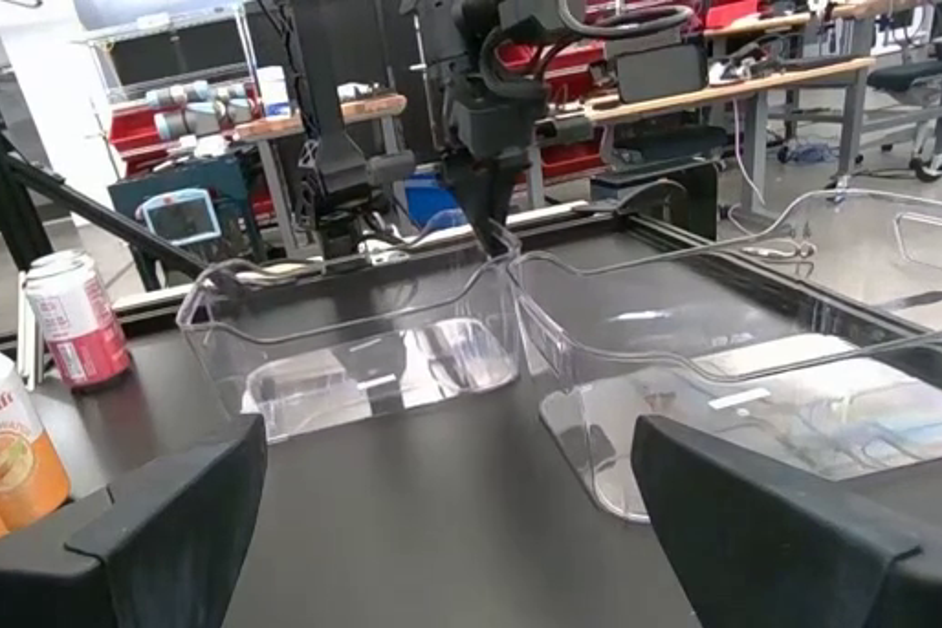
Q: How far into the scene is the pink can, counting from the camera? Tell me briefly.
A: Somewhere near 57.9 cm.
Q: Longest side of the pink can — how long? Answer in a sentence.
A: I'd put the pink can at 14.0 cm.
